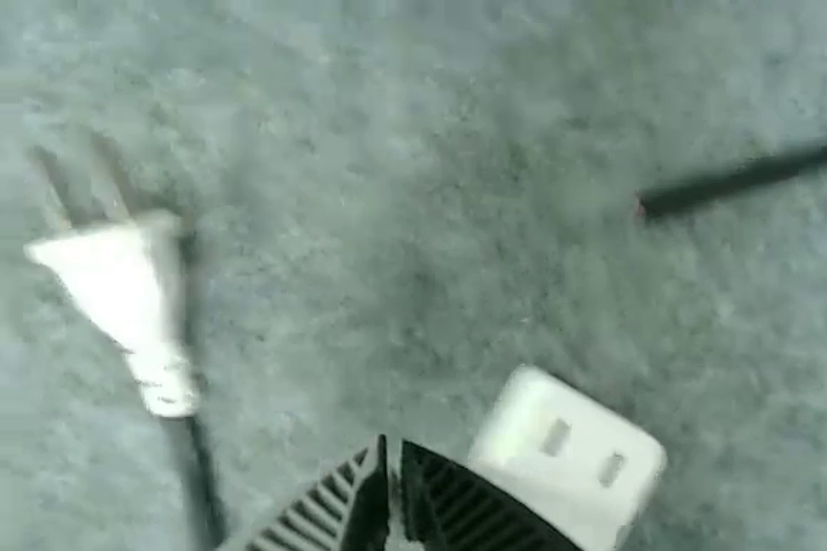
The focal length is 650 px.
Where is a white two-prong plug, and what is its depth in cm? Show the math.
Location: (119, 264)
Endpoints: (80, 309), (183, 229)
Size in the image = √((183 − 80)² + (309 − 229)²) = 130 px
Actual size ≈ 2.2 cm
Depth = focal length × actual size / size in the image = 650 × 2.2 / 130 = 11.0 cm
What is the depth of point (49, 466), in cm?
12.8
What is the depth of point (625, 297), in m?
0.124
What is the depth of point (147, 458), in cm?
12.8
